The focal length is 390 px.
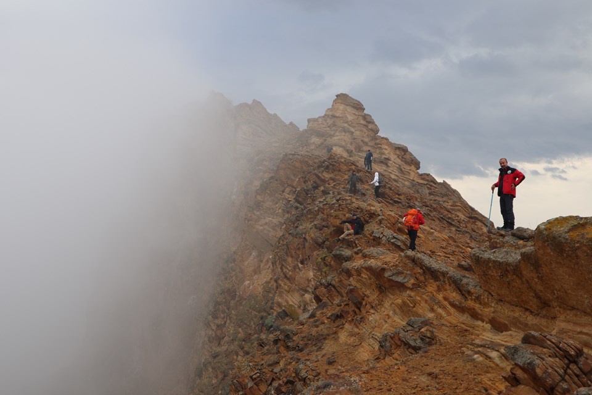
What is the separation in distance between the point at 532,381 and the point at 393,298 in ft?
25.9

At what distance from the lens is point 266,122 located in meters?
79.6

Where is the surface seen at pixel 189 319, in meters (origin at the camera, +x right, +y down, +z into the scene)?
(-14.75, 16.79, 53.75)

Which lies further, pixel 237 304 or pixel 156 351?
pixel 156 351

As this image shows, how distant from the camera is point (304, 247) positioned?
96.5 feet

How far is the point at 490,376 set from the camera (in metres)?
9.58

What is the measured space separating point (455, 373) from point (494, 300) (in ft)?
9.91

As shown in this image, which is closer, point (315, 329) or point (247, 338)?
point (315, 329)

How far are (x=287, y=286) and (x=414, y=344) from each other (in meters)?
18.5

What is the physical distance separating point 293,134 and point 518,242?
64.9 metres

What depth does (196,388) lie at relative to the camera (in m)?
39.4

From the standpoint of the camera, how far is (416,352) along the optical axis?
1233 cm

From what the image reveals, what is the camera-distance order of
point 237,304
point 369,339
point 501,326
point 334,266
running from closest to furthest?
point 501,326
point 369,339
point 334,266
point 237,304

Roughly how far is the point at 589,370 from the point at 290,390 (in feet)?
35.5

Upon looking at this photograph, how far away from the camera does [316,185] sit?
35.7 meters

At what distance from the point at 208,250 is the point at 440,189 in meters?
36.2

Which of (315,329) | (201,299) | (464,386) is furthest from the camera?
(201,299)

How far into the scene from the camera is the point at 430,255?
18.2 meters

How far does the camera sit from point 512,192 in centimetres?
1466

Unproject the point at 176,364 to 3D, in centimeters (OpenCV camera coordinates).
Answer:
(-1568, 2192, 5122)

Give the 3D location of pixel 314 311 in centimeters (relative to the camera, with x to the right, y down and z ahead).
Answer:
(104, 628, 2152)

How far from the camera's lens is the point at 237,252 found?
161 feet
